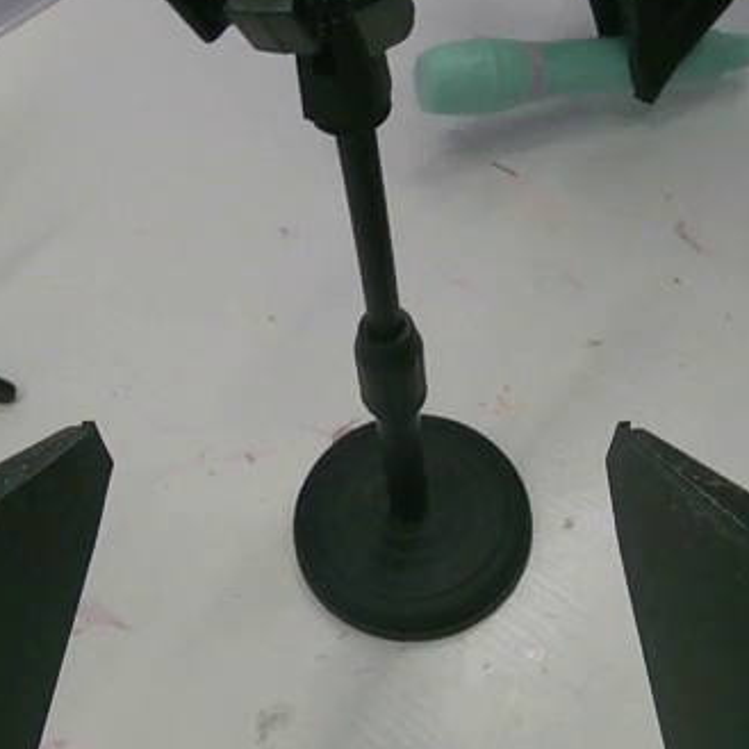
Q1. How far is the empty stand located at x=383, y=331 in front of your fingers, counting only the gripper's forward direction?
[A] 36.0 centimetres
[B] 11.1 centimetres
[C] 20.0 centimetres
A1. B

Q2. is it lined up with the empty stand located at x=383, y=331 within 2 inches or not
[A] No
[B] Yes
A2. A

